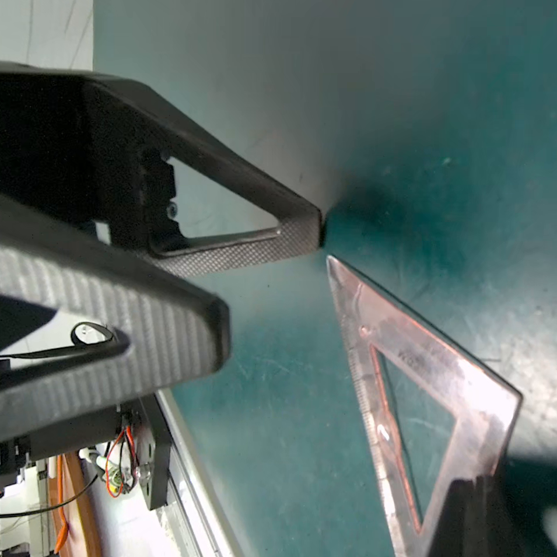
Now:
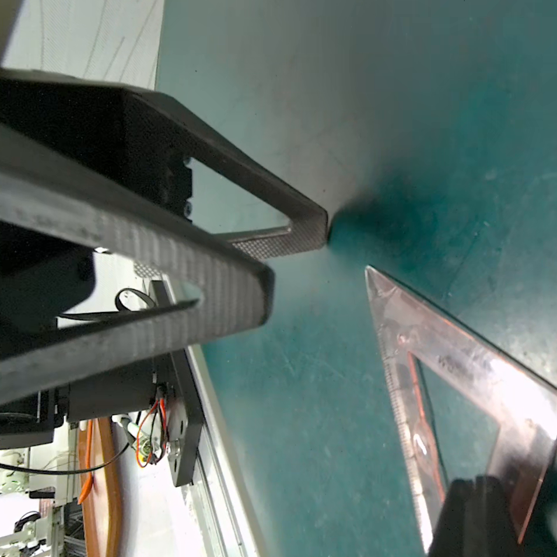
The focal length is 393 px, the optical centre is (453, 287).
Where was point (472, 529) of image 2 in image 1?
on the gripper
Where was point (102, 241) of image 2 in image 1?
moved
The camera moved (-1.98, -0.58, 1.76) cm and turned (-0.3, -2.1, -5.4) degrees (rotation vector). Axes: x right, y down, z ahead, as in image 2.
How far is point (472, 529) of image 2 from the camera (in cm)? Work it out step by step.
In image 1: it moves with the camera, so can't triangulate
Depth by eye ≈ 7.6 cm
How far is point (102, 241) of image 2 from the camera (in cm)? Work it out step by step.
In image 1: it moved, so can't triangulate
Depth by eye ≈ 8.2 cm
